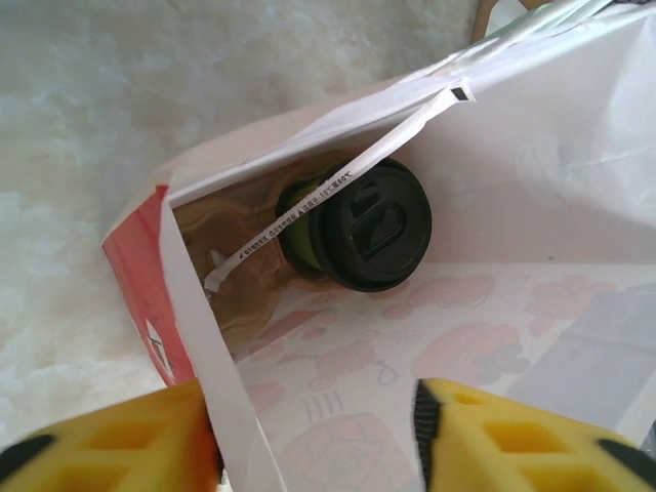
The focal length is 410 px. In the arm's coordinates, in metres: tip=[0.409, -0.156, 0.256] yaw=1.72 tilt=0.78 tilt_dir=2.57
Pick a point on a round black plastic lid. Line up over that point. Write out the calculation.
Round black plastic lid: at (370, 233)
Spot straight below the gripper: (147, 322)
Gap right in the picture ≈ 0.103 m
Gap up in the picture ≈ 0.059 m
Picture right, in the arm's axes = (cos(yaw), sin(yaw)) = (cos(1.72), sin(1.72)) = (-0.149, 0.989)
Picture up, in the arm's axes = (-sin(yaw), cos(yaw)) = (-0.989, -0.149)
Move = gap right × picture right + gap up × picture up = 0.103 × (-0.149, 0.989) + 0.059 × (-0.989, -0.149) = (-0.074, 0.093) m
Target = tip + move = (0.409, -0.156) + (-0.074, 0.093) = (0.335, -0.063) m
Length of the move = √((-0.074)² + 0.093²) = 0.119 m
Lined up before moving (within 0.02 m)? 0.119 ≥ 0.02, so no
